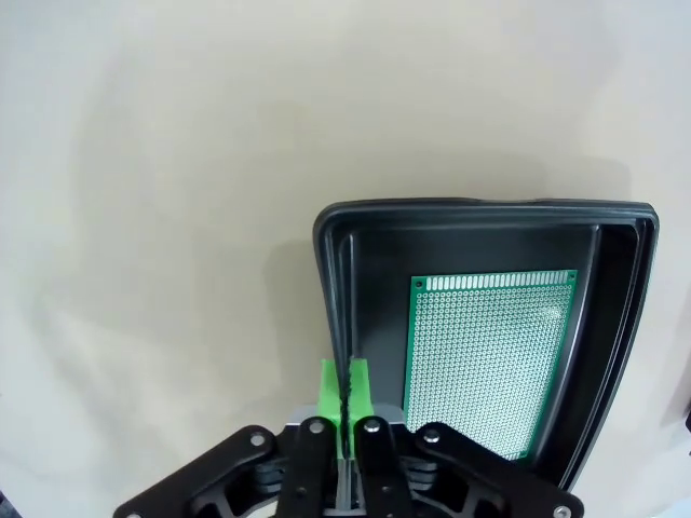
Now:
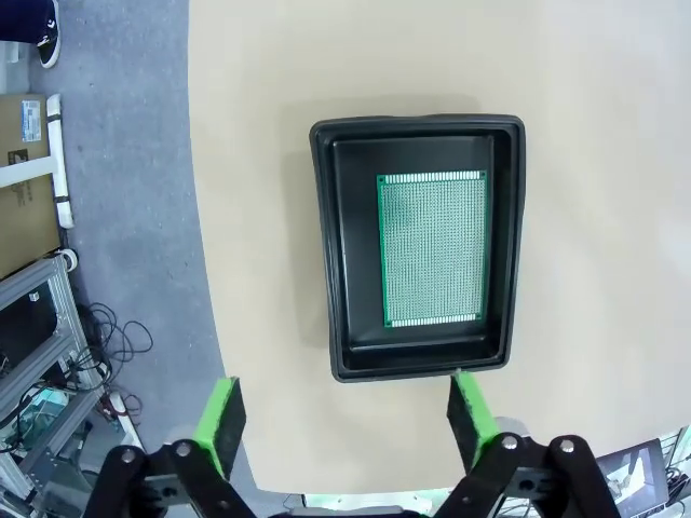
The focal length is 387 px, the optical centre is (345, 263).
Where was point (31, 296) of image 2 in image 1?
out of view
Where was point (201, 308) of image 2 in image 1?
hidden
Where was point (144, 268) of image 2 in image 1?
hidden
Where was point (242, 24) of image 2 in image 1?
out of view
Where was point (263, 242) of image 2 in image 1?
out of view
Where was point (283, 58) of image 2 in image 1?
out of view
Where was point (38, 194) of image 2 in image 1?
out of view
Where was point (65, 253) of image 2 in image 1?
out of view
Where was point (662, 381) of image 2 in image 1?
out of view
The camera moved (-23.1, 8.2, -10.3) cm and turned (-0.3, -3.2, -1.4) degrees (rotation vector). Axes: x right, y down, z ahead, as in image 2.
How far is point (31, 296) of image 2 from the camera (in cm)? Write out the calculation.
In image 1: out of view, so can't triangulate
Depth by eye ≈ 100.1 cm
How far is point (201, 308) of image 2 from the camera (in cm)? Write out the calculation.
In image 1: hidden, so can't triangulate
Depth by eye ≈ 127.5 cm
